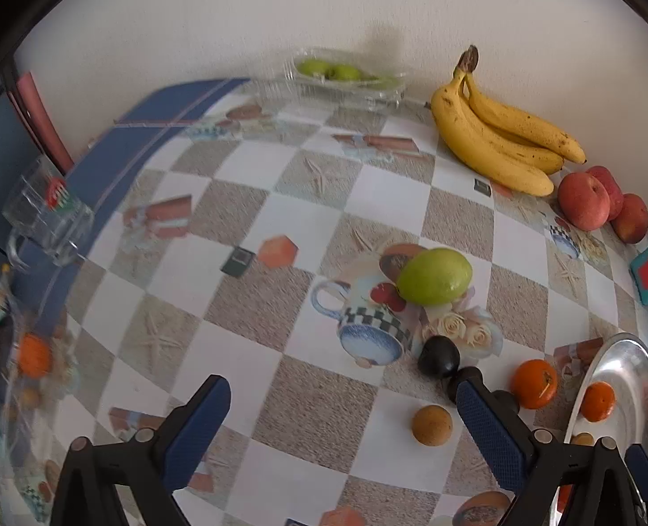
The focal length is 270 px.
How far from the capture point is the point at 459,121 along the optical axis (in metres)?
0.24

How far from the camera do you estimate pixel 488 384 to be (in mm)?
156

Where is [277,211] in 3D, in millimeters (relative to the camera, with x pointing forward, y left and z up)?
(228, 40, 44)

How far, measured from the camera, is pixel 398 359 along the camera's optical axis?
16.9 cm

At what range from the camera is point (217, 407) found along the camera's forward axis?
0.288 feet

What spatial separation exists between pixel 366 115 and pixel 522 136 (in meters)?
0.20

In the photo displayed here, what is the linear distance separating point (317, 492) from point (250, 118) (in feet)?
1.28

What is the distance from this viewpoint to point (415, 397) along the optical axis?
6.14 inches

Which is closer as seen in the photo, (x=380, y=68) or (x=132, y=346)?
(x=132, y=346)

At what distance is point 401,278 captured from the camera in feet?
0.56

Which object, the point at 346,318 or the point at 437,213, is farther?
the point at 437,213

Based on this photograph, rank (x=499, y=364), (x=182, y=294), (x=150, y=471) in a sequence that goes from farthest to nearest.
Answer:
1. (x=182, y=294)
2. (x=499, y=364)
3. (x=150, y=471)

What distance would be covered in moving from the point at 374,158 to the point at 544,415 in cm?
28.3

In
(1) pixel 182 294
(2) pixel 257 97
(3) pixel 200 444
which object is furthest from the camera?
(2) pixel 257 97

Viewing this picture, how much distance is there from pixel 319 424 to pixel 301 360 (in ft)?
0.14

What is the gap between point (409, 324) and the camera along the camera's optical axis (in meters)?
0.18

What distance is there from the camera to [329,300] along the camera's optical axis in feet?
0.63

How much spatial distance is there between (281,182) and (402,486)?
26.1cm

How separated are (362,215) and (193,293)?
0.494 ft

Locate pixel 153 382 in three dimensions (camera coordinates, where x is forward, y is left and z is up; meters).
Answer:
(0.160, 0.130, -0.084)

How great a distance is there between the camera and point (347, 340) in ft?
0.58

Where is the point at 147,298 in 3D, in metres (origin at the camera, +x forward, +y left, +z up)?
(0.194, 0.149, -0.025)
